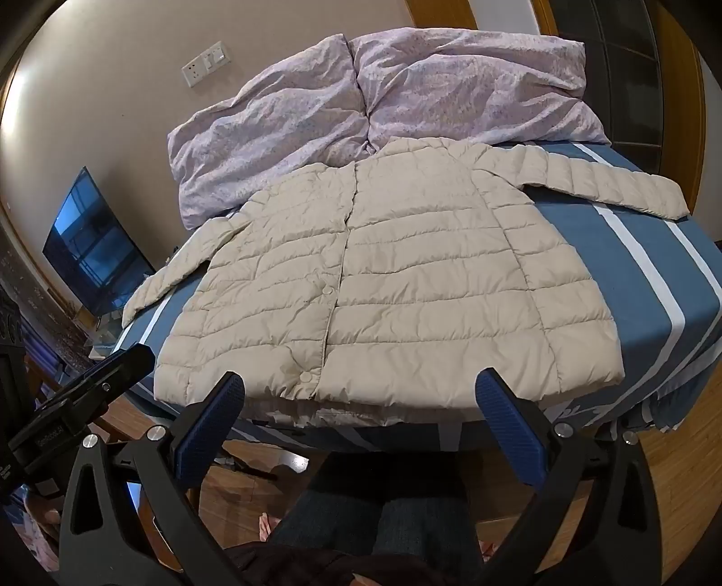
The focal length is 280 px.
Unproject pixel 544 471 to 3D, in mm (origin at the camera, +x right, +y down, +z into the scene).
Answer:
(50, 48, 52)

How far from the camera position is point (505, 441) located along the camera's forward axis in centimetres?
8.0

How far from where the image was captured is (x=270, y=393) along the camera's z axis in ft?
0.745

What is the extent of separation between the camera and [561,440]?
5.6 centimetres

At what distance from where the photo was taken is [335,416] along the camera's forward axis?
0.226 meters

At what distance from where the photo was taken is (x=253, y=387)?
0.231m

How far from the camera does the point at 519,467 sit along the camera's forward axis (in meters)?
0.066

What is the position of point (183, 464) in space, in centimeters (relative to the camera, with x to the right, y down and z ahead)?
(-5.1, 4.9, 5.7)

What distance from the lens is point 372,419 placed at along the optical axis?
0.724 feet

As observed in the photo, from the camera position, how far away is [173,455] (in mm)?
56

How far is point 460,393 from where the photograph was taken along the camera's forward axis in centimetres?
18.9
